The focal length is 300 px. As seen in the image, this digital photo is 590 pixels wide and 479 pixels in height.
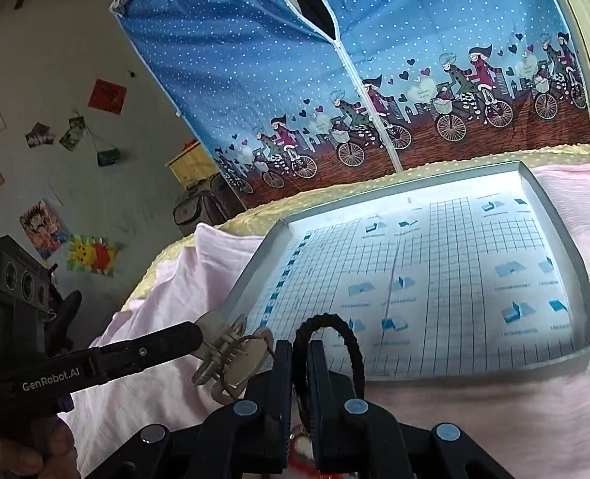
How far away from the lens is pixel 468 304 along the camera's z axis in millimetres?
208

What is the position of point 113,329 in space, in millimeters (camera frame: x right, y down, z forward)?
(-343, 160, 467)

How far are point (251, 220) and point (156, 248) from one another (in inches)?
76.13

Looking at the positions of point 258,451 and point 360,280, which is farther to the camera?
point 360,280

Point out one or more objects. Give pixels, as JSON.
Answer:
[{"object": "clear clip", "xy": [230, 358]}, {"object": "black hair tie", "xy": [341, 329]}]

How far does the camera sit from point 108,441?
0.724 feet

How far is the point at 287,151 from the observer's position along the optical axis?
1.11 metres

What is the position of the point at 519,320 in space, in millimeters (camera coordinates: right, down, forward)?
(166, 55, 169)

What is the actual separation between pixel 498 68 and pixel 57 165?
2.52 metres

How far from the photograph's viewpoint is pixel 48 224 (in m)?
1.54

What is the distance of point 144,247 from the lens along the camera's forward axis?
212.3 cm

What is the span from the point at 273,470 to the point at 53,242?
2234 mm

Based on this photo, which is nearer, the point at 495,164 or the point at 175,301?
the point at 495,164

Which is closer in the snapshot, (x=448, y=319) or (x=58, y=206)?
(x=448, y=319)

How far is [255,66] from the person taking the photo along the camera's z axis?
37.06 inches

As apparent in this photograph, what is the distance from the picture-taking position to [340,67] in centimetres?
82.7

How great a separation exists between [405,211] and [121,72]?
290.4cm

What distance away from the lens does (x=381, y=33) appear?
2.327 feet
